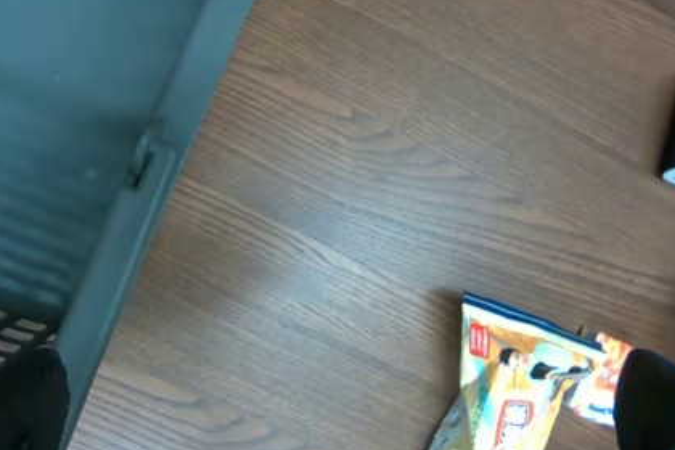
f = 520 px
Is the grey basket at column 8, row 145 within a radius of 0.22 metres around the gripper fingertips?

Nope

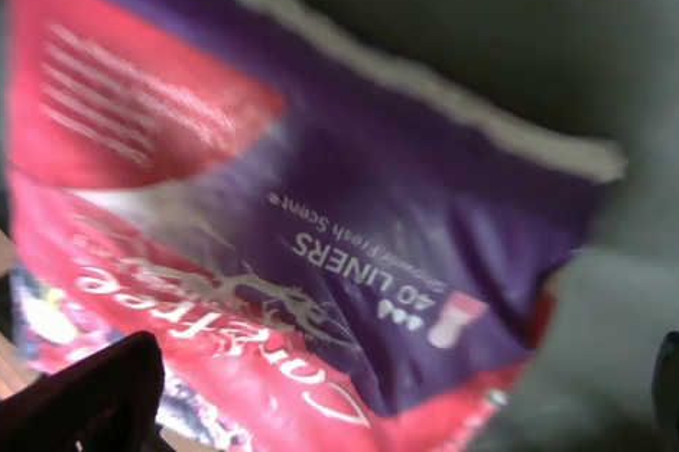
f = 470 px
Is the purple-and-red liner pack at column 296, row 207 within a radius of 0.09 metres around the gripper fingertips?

Yep

